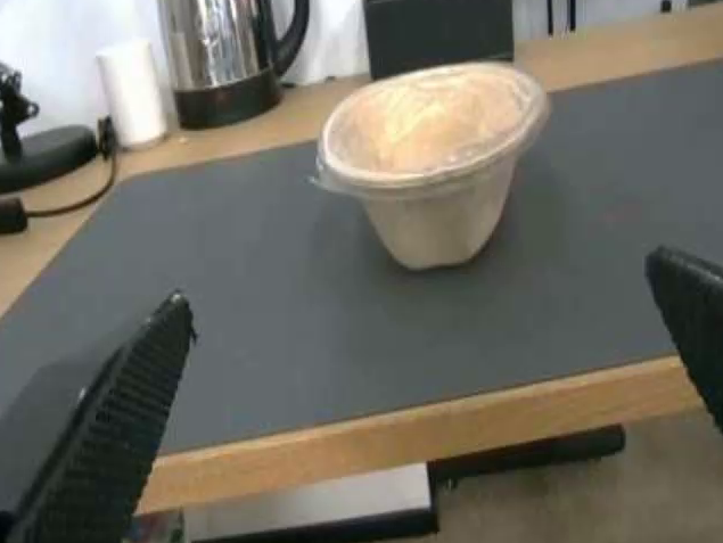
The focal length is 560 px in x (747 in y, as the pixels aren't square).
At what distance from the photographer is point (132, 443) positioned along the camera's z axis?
100mm

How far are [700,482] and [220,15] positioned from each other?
1296 mm

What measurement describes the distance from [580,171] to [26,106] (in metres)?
0.646

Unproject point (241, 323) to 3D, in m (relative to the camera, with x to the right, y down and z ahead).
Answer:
(-0.070, 0.023, 0.326)

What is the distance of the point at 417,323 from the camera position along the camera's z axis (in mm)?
294

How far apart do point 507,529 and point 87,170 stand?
3.441 ft

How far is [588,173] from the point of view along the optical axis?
404 millimetres

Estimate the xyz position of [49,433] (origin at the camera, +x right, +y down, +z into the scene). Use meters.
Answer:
(-0.046, 0.018, 0.083)

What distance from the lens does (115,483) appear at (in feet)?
0.307

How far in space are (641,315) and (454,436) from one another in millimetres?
103

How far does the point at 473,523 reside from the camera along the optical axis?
1.307 metres

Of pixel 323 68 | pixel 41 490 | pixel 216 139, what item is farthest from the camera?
pixel 323 68

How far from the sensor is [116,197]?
0.561m

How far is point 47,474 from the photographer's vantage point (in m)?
0.078

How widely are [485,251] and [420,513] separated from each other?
41.36 inches

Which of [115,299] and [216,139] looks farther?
[216,139]

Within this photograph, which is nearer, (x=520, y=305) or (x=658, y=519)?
(x=520, y=305)

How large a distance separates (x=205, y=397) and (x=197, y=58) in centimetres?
50.8

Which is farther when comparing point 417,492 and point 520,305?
point 417,492

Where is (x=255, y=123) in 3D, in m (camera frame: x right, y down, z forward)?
(-0.136, -0.143, 0.708)

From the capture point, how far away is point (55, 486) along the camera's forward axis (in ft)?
0.255

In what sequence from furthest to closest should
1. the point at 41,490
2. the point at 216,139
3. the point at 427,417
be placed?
the point at 216,139, the point at 427,417, the point at 41,490

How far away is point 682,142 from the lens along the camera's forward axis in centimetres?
41.8
